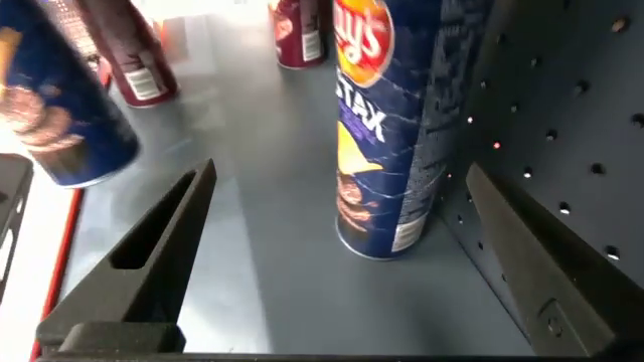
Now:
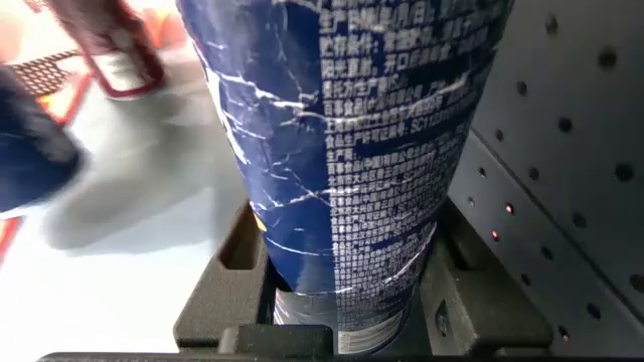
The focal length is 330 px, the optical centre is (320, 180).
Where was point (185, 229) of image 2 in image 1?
[217, 205]
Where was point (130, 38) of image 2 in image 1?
[152, 57]
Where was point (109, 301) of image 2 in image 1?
hidden
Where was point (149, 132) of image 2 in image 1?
[171, 133]
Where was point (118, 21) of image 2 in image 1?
[144, 44]
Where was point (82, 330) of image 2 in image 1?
hidden
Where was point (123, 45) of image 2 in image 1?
[147, 63]
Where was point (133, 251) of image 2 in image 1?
hidden
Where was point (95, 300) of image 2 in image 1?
hidden
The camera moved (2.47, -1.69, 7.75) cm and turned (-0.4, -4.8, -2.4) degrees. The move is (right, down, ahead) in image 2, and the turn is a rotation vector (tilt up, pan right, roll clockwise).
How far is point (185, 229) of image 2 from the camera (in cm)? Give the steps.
In image 1: (217, 205)
Lens distortion: small
Without the rotation = (217, 205) rotated by (0.4, 4.8, 2.4) degrees = (246, 198)
Parallax in x = 246 - 185 = 61 px
Pixels from centre = 246 - 320 = -74 px
Depth = (focal length * move right - pixels from centre * move ahead) / parallax = (330 * 2.47 - (-74) * 7.75) / 61 = (815.1 - (-573.5)) / 61 = 1388.6 / 61 = 22.8 cm
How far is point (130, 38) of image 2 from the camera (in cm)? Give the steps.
In image 1: (152, 57)
Lens distortion: small
Without the rotation = (152, 57) rotated by (0.4, 4.8, 2.4) degrees = (190, 53)
Parallax in x = 190 - 130 = 60 px
Pixels from centre = 190 - 320 = -130 px
Depth = (focal length * move right - pixels from centre * move ahead) / parallax = (330 * 2.47 - (-130) * 7.75) / 60 = (815.1 - (-1007.5)) / 60 = 1822.6 / 60 = 30.4 cm
